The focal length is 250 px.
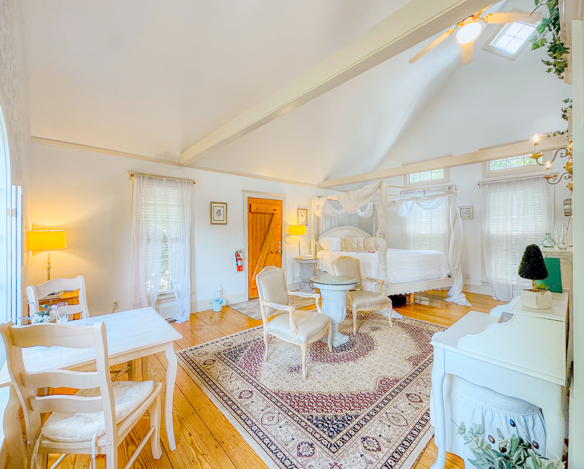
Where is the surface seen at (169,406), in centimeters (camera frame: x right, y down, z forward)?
(-78, 110, 161)

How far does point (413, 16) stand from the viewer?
141cm

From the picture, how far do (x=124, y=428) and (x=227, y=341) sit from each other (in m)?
1.89

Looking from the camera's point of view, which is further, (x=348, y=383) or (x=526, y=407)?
(x=348, y=383)

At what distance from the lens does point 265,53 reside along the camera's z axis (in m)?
2.80

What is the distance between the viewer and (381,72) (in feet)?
13.2

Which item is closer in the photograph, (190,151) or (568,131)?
(568,131)

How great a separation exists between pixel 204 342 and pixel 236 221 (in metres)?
2.28

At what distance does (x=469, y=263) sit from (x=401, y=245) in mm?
1501

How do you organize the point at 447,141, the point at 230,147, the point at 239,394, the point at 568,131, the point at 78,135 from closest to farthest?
the point at 568,131 → the point at 239,394 → the point at 78,135 → the point at 230,147 → the point at 447,141

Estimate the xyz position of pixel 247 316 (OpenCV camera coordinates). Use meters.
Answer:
(-0.71, 1.31, 4.02)

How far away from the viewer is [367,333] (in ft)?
10.7

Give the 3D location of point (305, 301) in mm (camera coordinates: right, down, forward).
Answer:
(253, 1266, 4754)

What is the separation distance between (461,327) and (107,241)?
158 inches

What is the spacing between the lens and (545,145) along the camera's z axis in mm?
3160

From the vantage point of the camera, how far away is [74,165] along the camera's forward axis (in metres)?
3.17

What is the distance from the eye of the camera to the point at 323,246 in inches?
232

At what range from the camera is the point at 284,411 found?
1.90m

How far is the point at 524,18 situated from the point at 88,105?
432 cm

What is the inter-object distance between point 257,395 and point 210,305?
260cm

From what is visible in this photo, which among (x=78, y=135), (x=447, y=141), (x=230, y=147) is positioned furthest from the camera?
(x=447, y=141)

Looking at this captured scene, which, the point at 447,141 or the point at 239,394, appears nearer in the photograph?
the point at 239,394

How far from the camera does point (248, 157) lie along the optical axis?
453 centimetres
